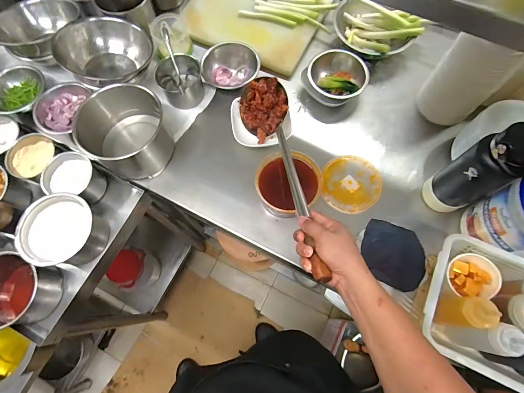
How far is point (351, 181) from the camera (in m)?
0.713
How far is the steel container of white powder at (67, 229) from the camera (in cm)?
70.0
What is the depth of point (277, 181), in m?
0.642
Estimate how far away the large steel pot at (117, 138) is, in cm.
71.4
